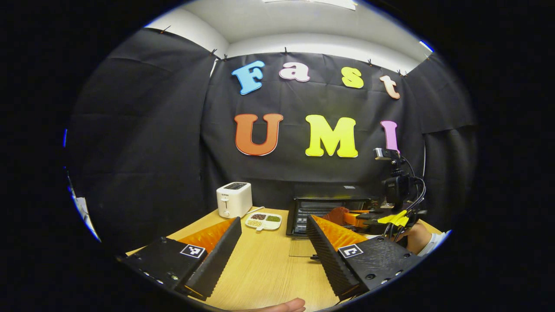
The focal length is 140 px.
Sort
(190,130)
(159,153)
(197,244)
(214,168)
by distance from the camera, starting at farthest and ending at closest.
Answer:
(214,168), (190,130), (159,153), (197,244)

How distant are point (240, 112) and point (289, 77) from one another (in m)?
0.44

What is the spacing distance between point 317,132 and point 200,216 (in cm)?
97.9

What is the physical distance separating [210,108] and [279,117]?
0.46m

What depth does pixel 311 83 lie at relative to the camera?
0.79 metres

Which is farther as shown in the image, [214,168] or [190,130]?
[214,168]

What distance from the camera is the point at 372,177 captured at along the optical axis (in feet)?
2.26

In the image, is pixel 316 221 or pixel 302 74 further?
pixel 302 74

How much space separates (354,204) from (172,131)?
0.94m

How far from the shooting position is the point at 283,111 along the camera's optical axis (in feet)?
2.64

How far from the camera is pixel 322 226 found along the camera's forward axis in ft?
0.36

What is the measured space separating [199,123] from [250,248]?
2.655 feet

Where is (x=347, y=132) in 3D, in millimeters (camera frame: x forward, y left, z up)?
(740, -426, 175)

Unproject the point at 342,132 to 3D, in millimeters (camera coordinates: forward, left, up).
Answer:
(745, -395, 174)

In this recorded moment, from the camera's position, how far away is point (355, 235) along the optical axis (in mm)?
85

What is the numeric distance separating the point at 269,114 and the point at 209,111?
40.1cm

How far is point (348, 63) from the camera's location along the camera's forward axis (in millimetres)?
729

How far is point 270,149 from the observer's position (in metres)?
0.81

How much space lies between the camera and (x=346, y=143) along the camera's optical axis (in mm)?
739

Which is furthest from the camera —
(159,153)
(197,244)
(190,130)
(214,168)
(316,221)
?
(214,168)

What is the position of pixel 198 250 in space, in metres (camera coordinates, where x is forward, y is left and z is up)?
(0.059, 0.050, -0.068)

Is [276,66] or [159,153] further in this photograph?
[276,66]

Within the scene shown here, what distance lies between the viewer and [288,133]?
0.80m
